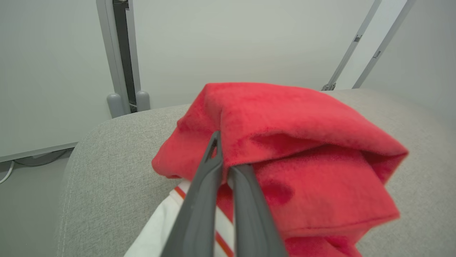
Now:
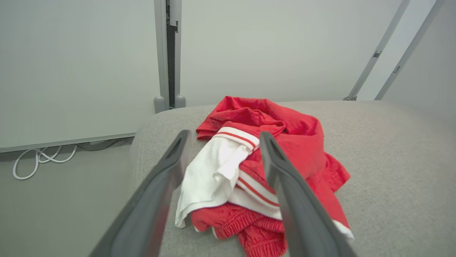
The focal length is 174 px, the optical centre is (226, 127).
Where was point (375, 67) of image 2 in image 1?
[355, 52]
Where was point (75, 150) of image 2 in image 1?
[12, 168]
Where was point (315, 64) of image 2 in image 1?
[297, 49]
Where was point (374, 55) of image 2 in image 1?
[355, 39]
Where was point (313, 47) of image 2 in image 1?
[295, 30]
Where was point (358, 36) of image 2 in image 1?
[340, 19]
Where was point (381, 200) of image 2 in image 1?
[404, 233]
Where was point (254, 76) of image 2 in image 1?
[230, 65]
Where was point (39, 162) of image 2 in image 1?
out of view
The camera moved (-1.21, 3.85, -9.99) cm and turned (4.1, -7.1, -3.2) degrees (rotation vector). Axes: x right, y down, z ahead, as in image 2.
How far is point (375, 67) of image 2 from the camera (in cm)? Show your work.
Same point in image 1: (355, 52)
Lens distortion: too large to triangulate
Estimated depth ~ 96.7 cm
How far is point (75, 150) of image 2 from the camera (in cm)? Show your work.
Same point in image 1: (12, 168)
Lens distortion: too large to triangulate
Estimated depth ~ 69.2 cm
